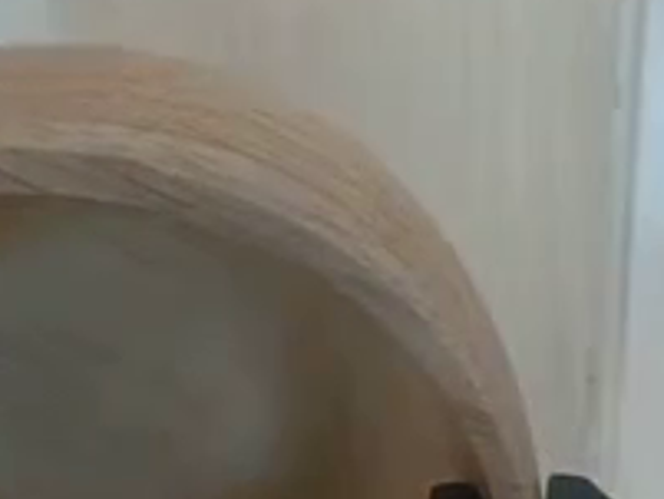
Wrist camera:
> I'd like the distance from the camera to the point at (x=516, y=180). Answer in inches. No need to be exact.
8 inches
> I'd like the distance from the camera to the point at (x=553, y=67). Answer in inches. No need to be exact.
8 inches
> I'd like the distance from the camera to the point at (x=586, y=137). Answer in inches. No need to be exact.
8 inches
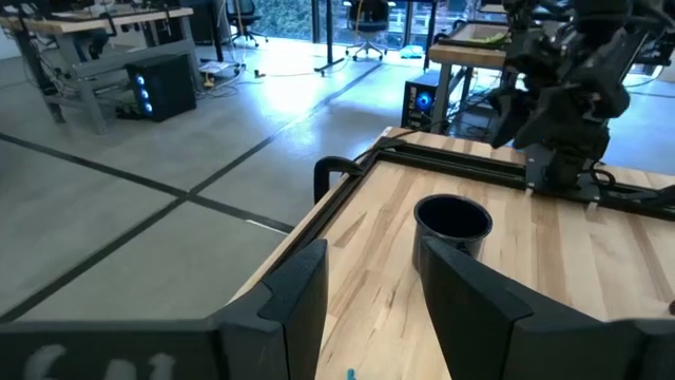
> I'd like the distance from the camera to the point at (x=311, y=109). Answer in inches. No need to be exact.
133 inches
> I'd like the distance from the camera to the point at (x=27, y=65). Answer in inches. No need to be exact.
112 inches
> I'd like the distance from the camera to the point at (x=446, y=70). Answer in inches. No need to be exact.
77 inches
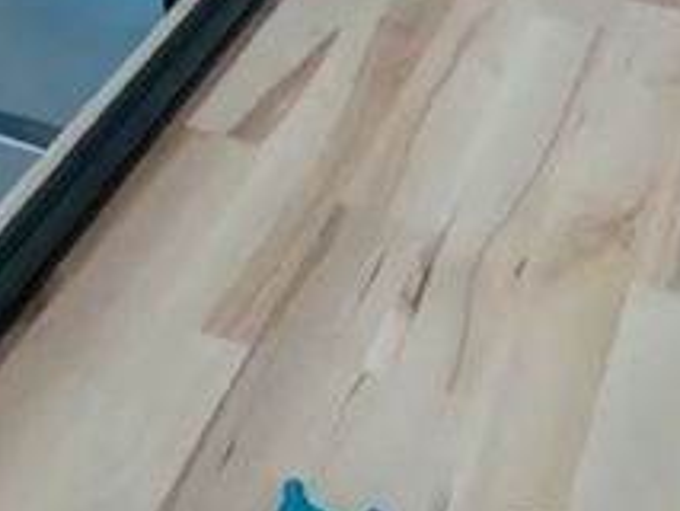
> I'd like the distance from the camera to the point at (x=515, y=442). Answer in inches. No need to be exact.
15 inches
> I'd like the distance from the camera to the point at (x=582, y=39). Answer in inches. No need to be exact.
23 inches
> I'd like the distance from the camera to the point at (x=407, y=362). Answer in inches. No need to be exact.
16 inches
